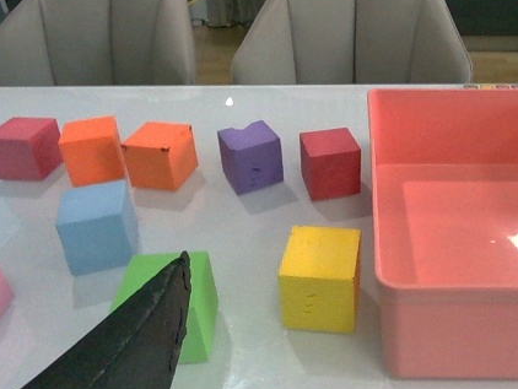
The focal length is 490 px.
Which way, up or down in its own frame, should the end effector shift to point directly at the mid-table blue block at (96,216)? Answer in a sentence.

In the gripper's frame, pointing straight at the mid-table blue block at (96,216) requires the gripper to move down.

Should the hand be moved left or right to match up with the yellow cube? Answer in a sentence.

To bring the tool in line with the yellow cube, nudge it left.

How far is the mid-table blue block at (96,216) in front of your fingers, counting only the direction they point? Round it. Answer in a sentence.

Depth-wise, along the approach, the mid-table blue block at (96,216) lies in front of the fingers by 28 cm.

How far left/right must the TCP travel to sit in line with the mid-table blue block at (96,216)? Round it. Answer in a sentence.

Compared with the fingertips, the mid-table blue block at (96,216) sits off to the side by 22 cm left.

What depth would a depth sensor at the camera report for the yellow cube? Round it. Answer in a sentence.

Looking through the camera, the yellow cube is about 38 cm away.

